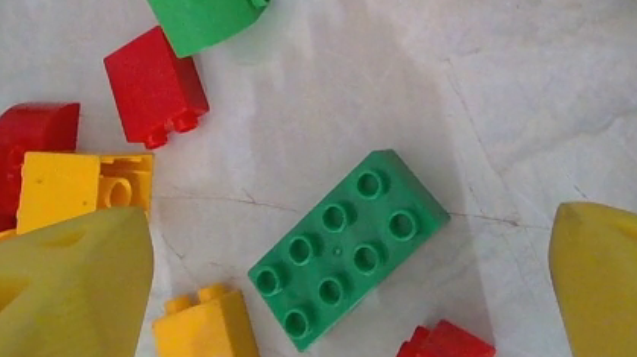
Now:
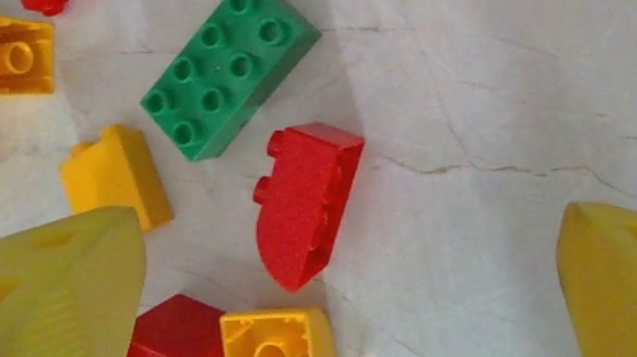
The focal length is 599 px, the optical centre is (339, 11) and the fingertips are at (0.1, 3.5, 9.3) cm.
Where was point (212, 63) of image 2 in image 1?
[331, 244]
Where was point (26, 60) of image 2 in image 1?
[125, 196]
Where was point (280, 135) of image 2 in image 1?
[410, 351]
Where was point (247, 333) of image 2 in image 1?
out of view
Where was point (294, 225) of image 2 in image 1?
out of view
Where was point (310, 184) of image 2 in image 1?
out of view
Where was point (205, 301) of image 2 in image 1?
out of view
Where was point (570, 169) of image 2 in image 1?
out of view
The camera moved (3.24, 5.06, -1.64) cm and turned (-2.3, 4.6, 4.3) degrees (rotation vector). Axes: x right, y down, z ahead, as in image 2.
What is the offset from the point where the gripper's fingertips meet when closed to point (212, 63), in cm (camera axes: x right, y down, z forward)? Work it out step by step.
Same point in image 1: (331, 244)
Lens distortion: small
Corrected for the turn = (331, 244) rotated by (2.3, -4.6, -4.3) degrees = (300, 219)
Parallax in y = 219 - 63 = 156 px
Pixels from centre = 219 - 11 = 208 px
Depth = (focal length × move down - pixels from centre × move ahead) / parallax = (599 × 5.06 - 208 × (-1.64)) / 156 = (3030.94 - (-341.12)) / 156 = 3372.06 / 156 = 21.6 cm
Right of the camera = (x - centre x) × depth / focal length = (212 - 339) × 21.6 / 599 = -4.6 cm
Down from the camera = (y - centre y) × depth / focal length = (63 - 11) × 21.6 / 599 = 1.9 cm
Offset = (right, down, depth) - fingertips = (-4.6, 1.9, 21.6) - (0.1, 3.5, 9.3) = (-4.7, -1.6, 12.3) cm
Between the fingers? no
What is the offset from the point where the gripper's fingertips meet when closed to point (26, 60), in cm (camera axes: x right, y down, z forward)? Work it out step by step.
Same point in image 1: (125, 196)
Lens distortion: small
Corrected for the turn = (125, 196) rotated by (2.3, -4.6, -4.3) degrees = (86, 193)
Parallax in y = 193 - 60 = 133 px
Pixels from centre = 193 - 11 = 182 px
Depth = (focal length × move down - pixels from centre × move ahead) / parallax = (599 × 5.06 - 182 × (-1.64)) / 133 = (3030.94 - (-298.48)) / 133 = 3329.42 / 133 = 25.0 cm
Right of the camera = (x - centre x) × depth / focal length = (26 - 339) × 25.0 / 599 = -13.1 cm
Down from the camera = (y - centre y) × depth / focal length = (60 - 11) × 25.0 / 599 = 2.0 cm
Offset = (right, down, depth) - fingertips = (-13.1, 2.0, 25.0) - (0.1, 3.5, 9.3) = (-13.2, -1.5, 15.7) cm
Between the fingers? no
